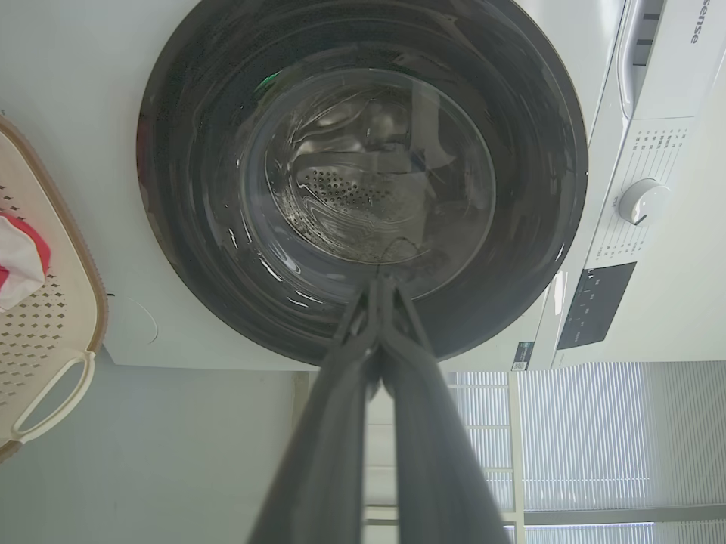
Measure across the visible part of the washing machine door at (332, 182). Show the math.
Real span ≈ 48.9 cm
Opposite edges: (139, 182), (585, 182)
Span in the image = 585 - 139 = 446 px
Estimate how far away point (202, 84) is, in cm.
36.1
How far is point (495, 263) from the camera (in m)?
0.47
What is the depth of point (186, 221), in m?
0.44
